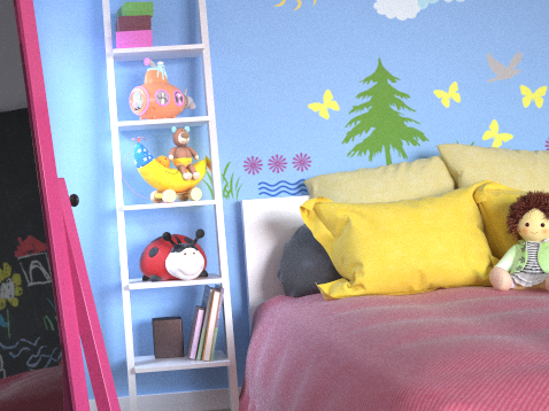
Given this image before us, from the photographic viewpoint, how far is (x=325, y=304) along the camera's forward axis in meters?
3.31

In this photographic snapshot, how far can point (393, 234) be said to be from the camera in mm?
3393

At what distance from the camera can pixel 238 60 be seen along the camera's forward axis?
398 cm

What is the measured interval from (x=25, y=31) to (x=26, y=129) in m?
0.21

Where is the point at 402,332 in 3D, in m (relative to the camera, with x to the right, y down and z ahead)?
(0.31, 0.31, 2.54)

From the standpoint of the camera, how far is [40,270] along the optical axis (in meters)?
2.08

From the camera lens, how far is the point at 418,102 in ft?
13.5

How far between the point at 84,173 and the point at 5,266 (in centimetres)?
192

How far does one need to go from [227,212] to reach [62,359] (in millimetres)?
1924

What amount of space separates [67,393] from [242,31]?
2199 millimetres

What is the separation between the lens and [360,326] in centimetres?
279

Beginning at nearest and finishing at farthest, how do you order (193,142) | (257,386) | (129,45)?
(257,386) → (129,45) → (193,142)

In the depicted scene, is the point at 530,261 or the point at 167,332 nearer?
the point at 530,261

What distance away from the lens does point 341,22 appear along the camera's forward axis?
4049mm

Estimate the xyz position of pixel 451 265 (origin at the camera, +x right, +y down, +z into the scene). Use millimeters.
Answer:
(573, 196, 3372)

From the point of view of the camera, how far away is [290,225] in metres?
3.93

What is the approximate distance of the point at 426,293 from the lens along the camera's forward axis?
11.0 ft

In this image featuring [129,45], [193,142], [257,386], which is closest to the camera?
[257,386]

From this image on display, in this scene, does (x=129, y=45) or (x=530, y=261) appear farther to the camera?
(x=129, y=45)

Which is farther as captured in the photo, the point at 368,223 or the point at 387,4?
the point at 387,4

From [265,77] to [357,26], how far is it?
42 centimetres

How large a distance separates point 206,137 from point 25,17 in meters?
1.85

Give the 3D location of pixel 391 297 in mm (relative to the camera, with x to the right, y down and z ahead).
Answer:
(366, 292, 3264)
